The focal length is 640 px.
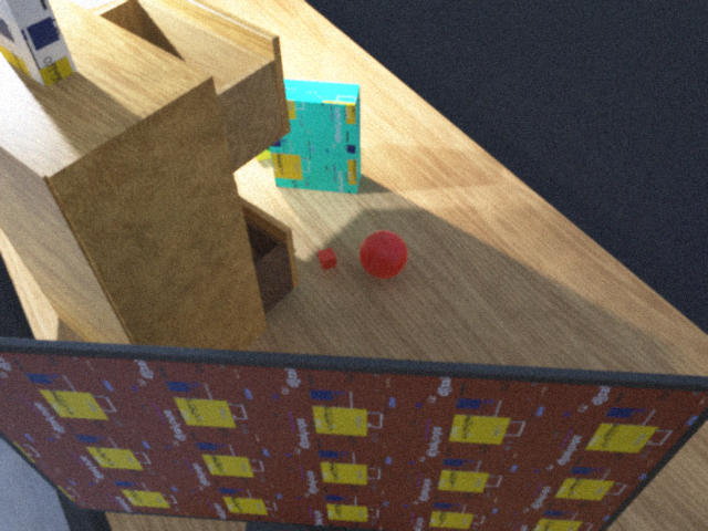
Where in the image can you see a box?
(320, 137)

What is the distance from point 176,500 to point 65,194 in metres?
0.355

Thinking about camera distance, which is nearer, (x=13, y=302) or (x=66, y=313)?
(x=66, y=313)

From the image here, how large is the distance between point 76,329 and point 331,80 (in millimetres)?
784

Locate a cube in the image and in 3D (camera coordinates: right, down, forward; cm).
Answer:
[328, 258], at (-4.4, -1.2, 108.1)

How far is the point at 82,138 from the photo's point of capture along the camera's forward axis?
600 millimetres

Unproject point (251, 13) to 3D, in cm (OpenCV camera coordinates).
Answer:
(-26.1, -64.2, 163.4)

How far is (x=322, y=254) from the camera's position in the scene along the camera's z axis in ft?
3.563

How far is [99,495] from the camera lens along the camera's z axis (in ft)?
2.351

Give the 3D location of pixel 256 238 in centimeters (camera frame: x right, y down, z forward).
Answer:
(-15.5, -4.3, 101.2)

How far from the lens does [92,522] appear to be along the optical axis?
59.53 inches

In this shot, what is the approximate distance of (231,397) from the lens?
509 millimetres

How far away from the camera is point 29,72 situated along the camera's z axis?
65.9 cm

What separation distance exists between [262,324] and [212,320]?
129 millimetres

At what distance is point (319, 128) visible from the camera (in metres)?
1.104

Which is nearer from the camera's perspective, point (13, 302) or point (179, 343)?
point (179, 343)

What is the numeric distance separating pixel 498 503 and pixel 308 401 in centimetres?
26.7

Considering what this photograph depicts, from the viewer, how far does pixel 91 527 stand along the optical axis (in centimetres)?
150.6

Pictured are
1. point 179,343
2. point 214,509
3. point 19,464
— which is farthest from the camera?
point 19,464
